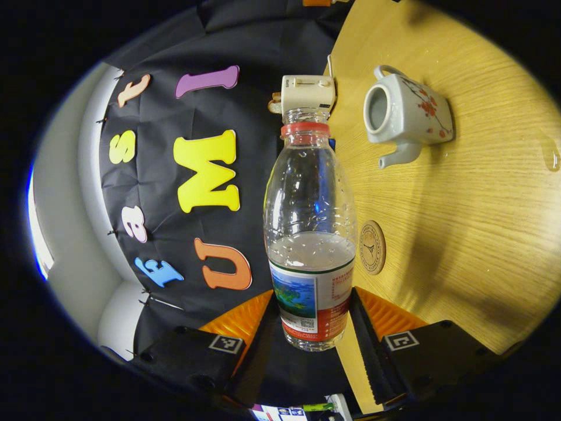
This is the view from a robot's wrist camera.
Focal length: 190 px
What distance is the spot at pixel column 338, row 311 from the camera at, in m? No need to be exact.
0.11

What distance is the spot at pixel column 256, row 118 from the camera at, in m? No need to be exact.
0.60

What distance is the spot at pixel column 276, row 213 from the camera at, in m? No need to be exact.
0.10

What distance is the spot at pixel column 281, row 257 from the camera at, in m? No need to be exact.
0.10

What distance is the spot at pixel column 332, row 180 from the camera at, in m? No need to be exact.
0.10

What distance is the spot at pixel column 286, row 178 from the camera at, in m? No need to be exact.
0.10

